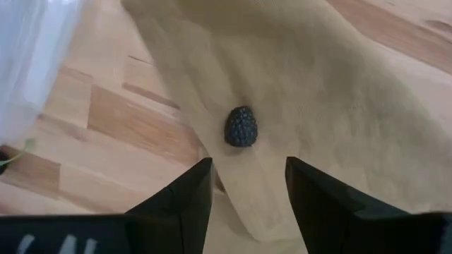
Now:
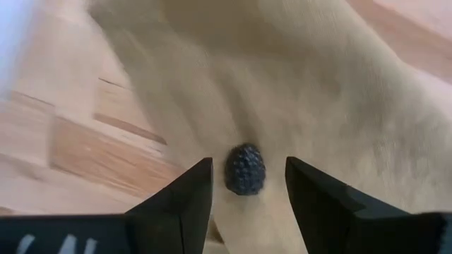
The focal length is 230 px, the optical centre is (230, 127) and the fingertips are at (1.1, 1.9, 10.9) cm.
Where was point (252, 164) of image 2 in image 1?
[246, 122]
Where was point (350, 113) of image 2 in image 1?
[325, 83]
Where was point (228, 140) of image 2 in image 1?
[227, 102]
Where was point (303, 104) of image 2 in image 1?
[287, 75]
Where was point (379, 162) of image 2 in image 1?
[353, 124]
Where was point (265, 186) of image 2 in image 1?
[257, 140]
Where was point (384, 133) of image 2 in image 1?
[355, 100]
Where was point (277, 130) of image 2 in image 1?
[266, 95]
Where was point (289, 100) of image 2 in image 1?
[275, 71]
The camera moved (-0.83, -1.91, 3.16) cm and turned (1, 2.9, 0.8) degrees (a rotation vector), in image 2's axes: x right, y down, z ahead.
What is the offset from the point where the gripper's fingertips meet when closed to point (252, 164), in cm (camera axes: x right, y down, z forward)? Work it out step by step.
In image 1: (246, 122)
Lens distortion: small
Corrected for the turn = (246, 122) rotated by (-1, -2.9, -0.8) degrees = (234, 126)
Parallax in y = 126 − 164 = -38 px
Pixels from centre = 126 − 127 = -1 px
Depth = (focal length × move down − pixels from centre × move ahead) / parallax = (230 × (-1.91) − (-1) × 3.16) / (-38) = (-439.3 − (-3.16)) / (-38) = -436.14 / (-38) = 11.5 cm
Right of the camera = (x − centre x) × depth / focal length = (252 − 230) × 11.5 / 230 = 1.1 cm
Down from the camera = (y − centre y) × depth / focal length = (164 − 127) × 11.5 / 230 = 1.9 cm
Offset = (right, down, depth) − fingertips = (1.1, 1.9, 11.5) − (1.1, 1.9, 10.9) = (0.0, 0.0, 0.6) cm
If I closed now, would that point be between the fingertips? maybe
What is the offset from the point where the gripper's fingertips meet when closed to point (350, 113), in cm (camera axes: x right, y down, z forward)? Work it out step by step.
In image 1: (325, 83)
Lens distortion: small
Corrected for the turn = (325, 83) rotated by (-1, -2.9, -0.8) degrees = (311, 87)
Parallax in x = 311 − 350 = -39 px
Pixels from centre = 311 − 230 = 81 px
Depth = (focal length × move right − pixels from centre × move ahead) / parallax = (230 × (-0.83) − 81 × 3.16) / (-39) = (-190.9 − 255.96) / (-39) = -446.86 / (-39) = 11.5 cm
Right of the camera = (x − centre x) × depth / focal length = (350 − 230) × 11.5 / 230 = 6.0 cm
Down from the camera = (y − centre y) × depth / focal length = (113 − 127) × 11.5 / 230 = -0.7 cm
Offset = (right, down, depth) − fingertips = (6.0, -0.7, 11.5) − (1.1, 1.9, 10.9) = (4.9, -2.6, 0.6) cm
If I closed now, would that point be between the fingertips? no
